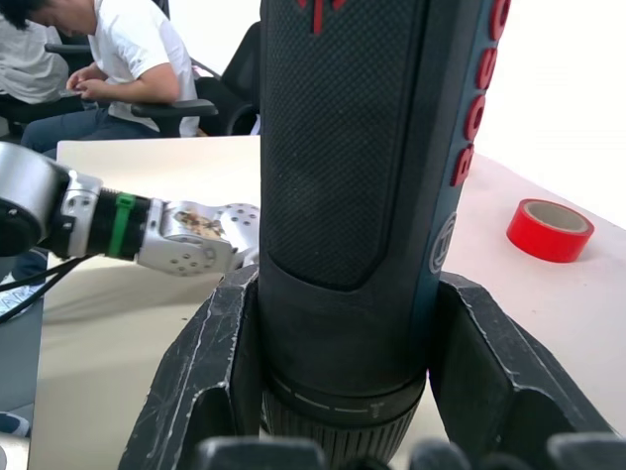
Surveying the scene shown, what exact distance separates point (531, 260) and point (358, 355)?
0.506m

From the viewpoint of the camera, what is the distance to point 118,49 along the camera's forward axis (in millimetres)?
1112

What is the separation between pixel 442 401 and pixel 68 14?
1414 mm

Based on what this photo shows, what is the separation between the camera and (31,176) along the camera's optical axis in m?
0.274

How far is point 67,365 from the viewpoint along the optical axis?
27.5 cm

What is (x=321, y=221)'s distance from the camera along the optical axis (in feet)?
0.201

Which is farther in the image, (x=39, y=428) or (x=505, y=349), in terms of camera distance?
(x=39, y=428)

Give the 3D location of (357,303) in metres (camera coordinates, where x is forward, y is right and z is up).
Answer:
(0.065, 0.007, -0.011)

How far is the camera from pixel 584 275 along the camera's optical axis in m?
0.482

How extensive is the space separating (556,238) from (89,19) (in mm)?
1310

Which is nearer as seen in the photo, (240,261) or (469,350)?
(469,350)

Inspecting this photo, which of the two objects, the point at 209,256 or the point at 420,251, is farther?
the point at 209,256

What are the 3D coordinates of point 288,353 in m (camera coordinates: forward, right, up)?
(0.075, -0.004, -0.023)

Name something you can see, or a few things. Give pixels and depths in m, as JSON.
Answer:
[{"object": "person", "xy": [95, 57], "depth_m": 1.230}, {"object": "electric screwdriver", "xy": [364, 196], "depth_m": 0.058}]

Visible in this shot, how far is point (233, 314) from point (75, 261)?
0.315 m

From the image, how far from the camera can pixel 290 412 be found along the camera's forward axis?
8.1cm

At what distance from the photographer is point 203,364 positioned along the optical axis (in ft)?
0.199

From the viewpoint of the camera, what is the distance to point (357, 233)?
6.0cm
